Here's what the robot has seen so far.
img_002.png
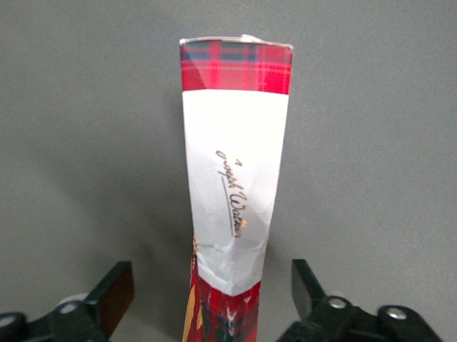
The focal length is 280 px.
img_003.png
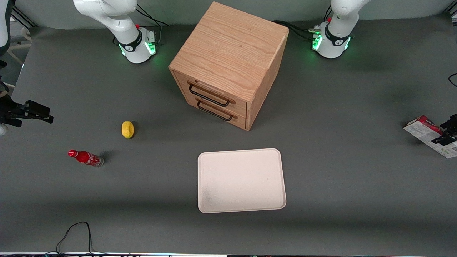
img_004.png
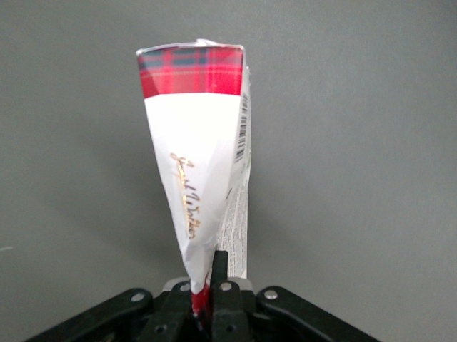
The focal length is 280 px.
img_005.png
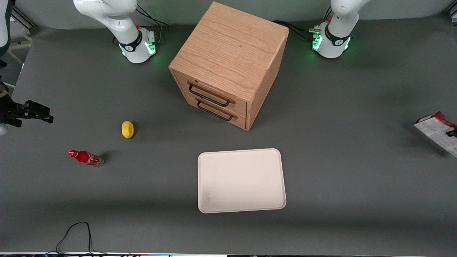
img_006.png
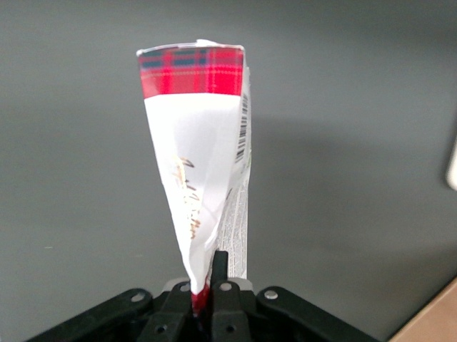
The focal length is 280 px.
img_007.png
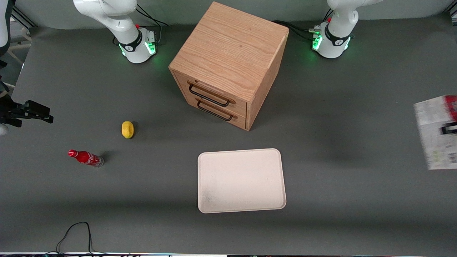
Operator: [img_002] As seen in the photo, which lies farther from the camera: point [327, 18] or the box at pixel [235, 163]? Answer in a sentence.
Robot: Point [327, 18] is farther.
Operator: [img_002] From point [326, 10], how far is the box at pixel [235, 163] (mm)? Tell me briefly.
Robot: roughly 157 mm
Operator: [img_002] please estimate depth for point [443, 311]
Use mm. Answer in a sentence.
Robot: It's 231 mm away.
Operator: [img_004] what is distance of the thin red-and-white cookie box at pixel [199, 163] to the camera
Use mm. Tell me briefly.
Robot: Roughly 101 mm.
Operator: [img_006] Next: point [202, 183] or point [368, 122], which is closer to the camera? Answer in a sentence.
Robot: That would be point [202, 183].
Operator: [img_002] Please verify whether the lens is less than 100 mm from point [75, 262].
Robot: No
